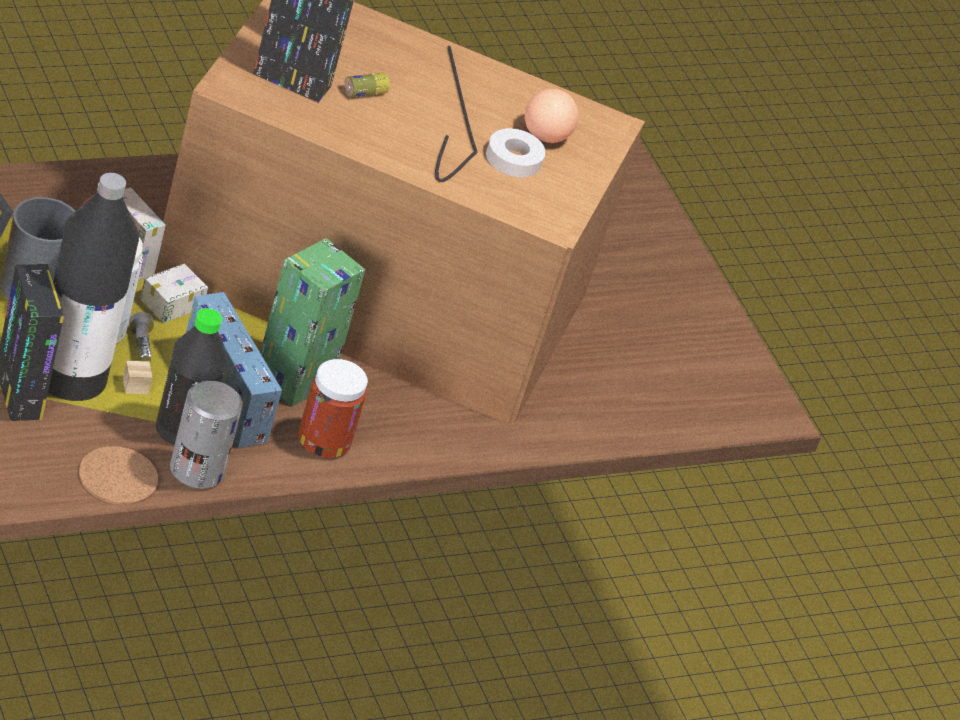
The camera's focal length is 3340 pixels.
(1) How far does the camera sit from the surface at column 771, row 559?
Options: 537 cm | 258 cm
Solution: 537 cm
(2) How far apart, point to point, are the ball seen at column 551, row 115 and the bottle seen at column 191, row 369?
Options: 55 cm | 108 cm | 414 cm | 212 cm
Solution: 55 cm
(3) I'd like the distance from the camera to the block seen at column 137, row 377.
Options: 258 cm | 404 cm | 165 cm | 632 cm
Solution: 404 cm
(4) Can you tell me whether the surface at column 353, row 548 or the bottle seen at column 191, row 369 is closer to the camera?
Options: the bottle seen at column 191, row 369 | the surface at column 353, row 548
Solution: the bottle seen at column 191, row 369
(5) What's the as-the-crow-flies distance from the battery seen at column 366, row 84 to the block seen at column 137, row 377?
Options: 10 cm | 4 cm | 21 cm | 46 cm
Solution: 46 cm
